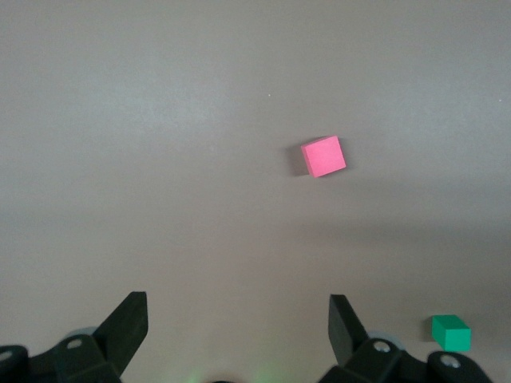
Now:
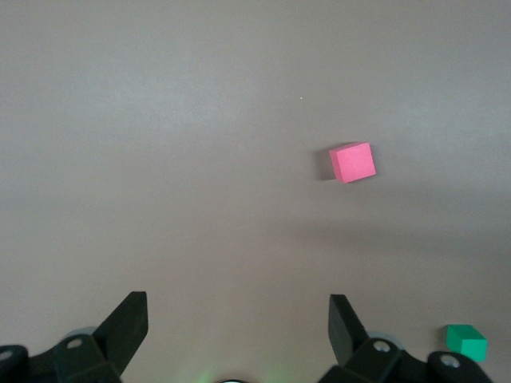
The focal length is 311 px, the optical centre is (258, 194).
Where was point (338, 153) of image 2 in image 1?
[307, 148]
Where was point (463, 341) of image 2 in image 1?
[447, 331]
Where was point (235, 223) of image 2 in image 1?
[212, 224]
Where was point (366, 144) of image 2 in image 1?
[335, 138]
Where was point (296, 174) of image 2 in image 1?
[269, 171]
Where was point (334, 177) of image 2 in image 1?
[307, 172]
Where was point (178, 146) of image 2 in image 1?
[150, 149]
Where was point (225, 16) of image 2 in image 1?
[188, 18]
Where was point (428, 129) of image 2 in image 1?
[398, 119]
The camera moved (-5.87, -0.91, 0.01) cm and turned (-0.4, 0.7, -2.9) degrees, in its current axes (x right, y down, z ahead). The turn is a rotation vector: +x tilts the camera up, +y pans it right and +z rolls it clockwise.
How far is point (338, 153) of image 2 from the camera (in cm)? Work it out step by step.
Match in image 1: (307, 148)
Lens distortion: small
Corrected for the turn = (307, 148) rotated by (0.4, -0.7, 2.9) degrees = (305, 148)
Parallax in x = 305 - 338 = -33 px
Pixels from centre = 305 - 258 = 47 px
Depth = (focal length · move right - pixels from centre · move ahead) / parallax = (311 · (-5.87) - 47 · 0.01) / (-33) = (-1825.57 - 0.47) / (-33) = -1826.04 / (-33) = 55.3 cm
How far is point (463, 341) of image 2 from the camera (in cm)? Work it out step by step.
Match in image 1: (447, 331)
Lens distortion: small
Corrected for the turn = (447, 331) rotated by (0.4, -0.7, 2.9) degrees = (434, 337)
Parallax in x = 434 - 463 = -29 px
Pixels from centre = 434 - 258 = 176 px
Depth = (focal length · move right - pixels from centre · move ahead) / parallax = (311 · (-5.87) - 176 · 0.01) / (-29) = (-1825.57 - 1.76) / (-29) = -1827.33 / (-29) = 63.0 cm
